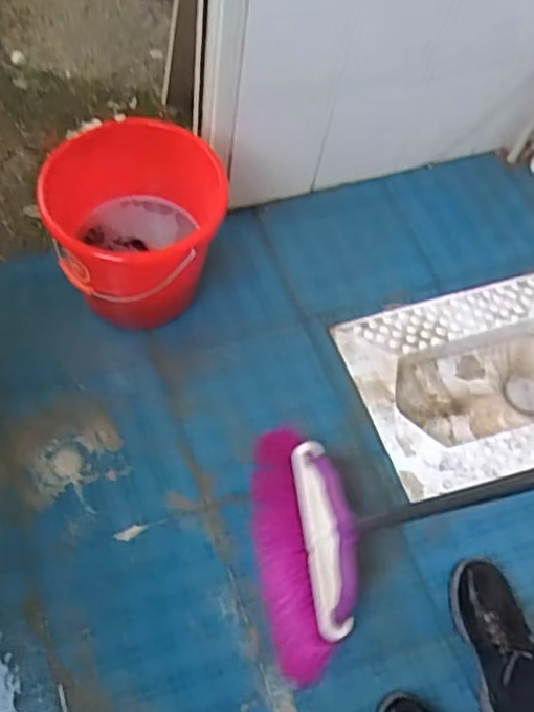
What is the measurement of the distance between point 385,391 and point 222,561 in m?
0.426

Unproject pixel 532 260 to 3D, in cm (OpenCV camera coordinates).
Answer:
(52.9, -19.2, 141.0)

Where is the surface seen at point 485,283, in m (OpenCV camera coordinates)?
(0.426, -0.143, 1.371)

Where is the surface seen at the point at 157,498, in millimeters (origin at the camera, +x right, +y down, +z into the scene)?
(-182, 236, 1076)

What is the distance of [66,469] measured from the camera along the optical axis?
107.9 cm

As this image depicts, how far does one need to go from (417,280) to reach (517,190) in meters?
0.373

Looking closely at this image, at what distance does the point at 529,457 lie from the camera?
3.935ft

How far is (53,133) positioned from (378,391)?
2.878ft

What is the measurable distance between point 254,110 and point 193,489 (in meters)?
0.765

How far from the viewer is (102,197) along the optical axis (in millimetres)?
1158

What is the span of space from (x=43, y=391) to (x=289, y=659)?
1.960 ft

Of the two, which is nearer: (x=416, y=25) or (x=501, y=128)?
(x=416, y=25)

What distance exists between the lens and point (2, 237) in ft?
4.289

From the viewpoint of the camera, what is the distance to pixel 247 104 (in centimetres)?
132.7

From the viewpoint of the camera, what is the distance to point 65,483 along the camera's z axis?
1.068 m

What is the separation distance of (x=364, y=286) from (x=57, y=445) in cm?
65.5

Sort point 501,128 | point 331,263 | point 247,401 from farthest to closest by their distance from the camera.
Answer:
1. point 501,128
2. point 331,263
3. point 247,401

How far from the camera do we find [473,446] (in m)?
1.199

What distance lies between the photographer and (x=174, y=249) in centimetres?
100.6

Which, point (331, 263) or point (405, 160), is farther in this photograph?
point (405, 160)

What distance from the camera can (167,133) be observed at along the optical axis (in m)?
1.085

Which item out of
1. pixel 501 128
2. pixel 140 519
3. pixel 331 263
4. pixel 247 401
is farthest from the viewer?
pixel 501 128

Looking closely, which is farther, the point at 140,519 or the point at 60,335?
the point at 60,335
